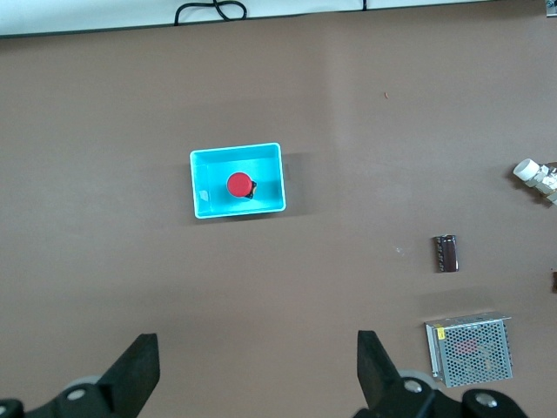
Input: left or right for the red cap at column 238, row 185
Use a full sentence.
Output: To grasp the red cap at column 238, row 185, the jaws have to slide left.
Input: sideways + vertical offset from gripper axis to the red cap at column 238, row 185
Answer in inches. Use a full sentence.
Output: To line the gripper up with the red cap at column 238, row 185 in its own frame, it should move 2.2 in to the left and 2.9 in up.
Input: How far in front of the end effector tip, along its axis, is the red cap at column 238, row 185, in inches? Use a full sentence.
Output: Counting only the direction the gripper points, the red cap at column 238, row 185 is ahead of the jaw tips by 14.4 in.
